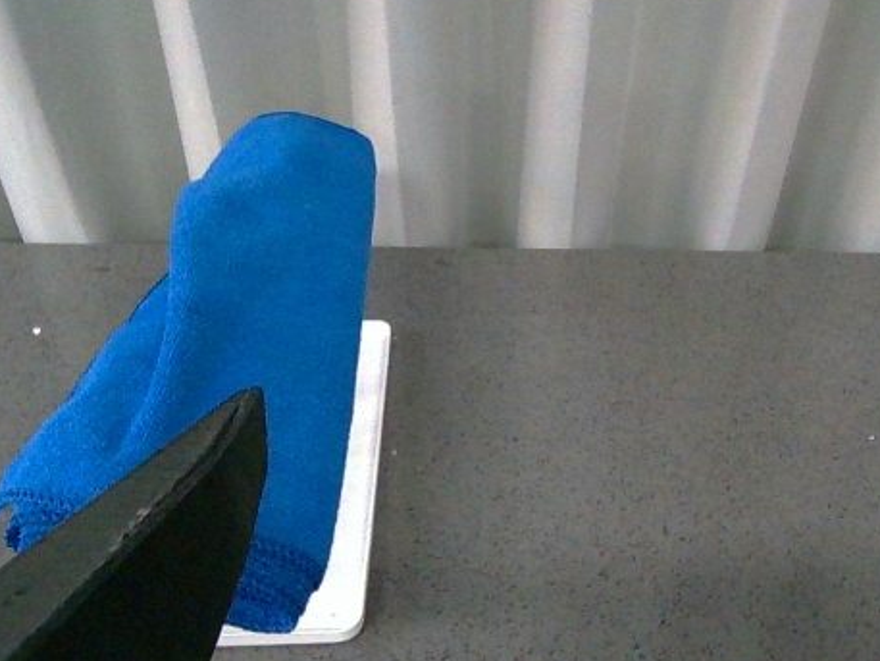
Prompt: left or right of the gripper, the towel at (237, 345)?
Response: left

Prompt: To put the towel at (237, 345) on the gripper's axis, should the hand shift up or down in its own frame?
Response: down

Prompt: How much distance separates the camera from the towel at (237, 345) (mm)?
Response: 310mm

